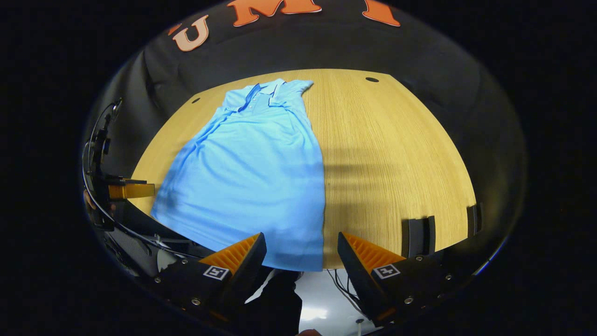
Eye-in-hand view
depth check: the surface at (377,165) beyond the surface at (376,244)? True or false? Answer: True.
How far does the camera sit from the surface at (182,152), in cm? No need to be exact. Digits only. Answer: 28
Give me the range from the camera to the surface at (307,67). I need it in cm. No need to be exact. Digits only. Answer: 52
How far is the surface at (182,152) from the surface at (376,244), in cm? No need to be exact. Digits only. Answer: 44
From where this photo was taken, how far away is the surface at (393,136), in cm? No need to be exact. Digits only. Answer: 25
